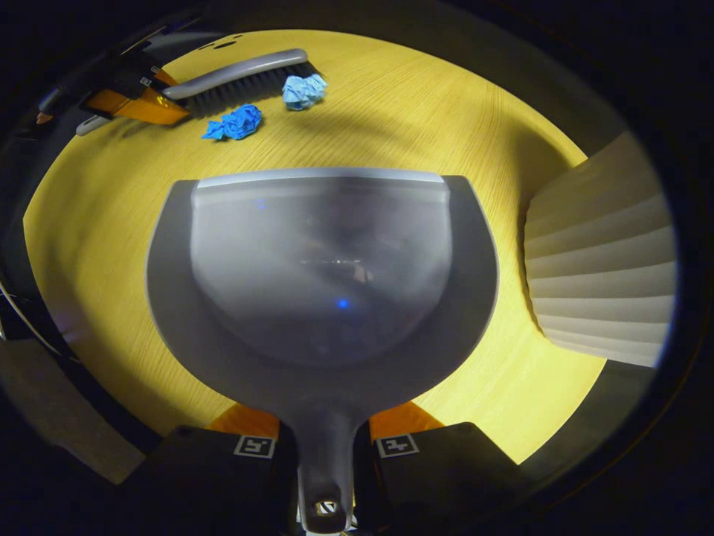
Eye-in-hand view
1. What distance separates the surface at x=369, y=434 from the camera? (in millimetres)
73 millimetres.
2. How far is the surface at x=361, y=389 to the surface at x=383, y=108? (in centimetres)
26.9 centimetres.
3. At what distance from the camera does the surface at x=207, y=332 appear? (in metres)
0.116 metres.
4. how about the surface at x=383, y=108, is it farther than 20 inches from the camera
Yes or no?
No.
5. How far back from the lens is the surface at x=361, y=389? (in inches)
4.3 inches.
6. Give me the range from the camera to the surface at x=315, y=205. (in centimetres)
14.6 centimetres.
